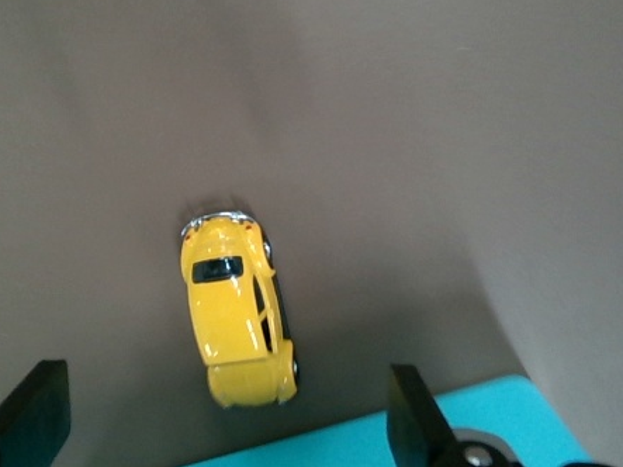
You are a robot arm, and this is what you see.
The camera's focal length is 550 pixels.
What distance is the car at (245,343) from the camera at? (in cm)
Its depth is about 26.6 centimeters.

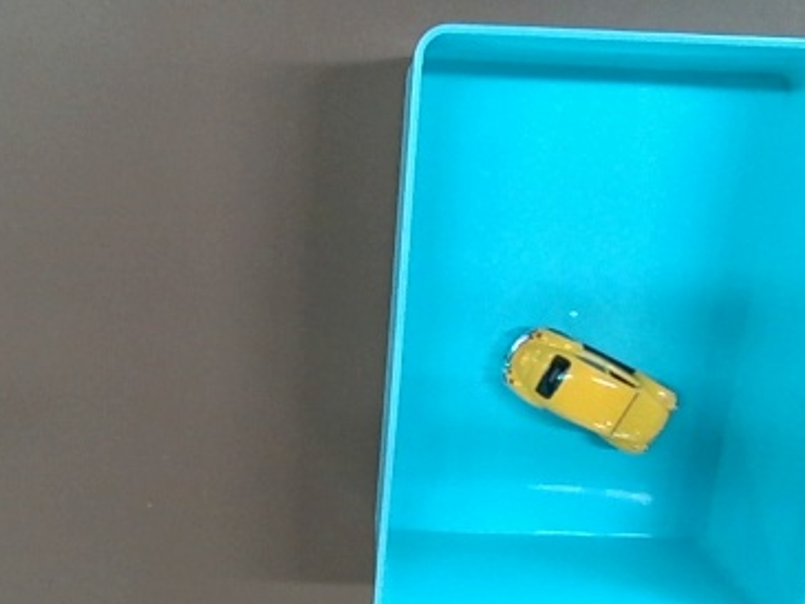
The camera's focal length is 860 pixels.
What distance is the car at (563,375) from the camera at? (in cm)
Its depth is about 49.7 centimeters.

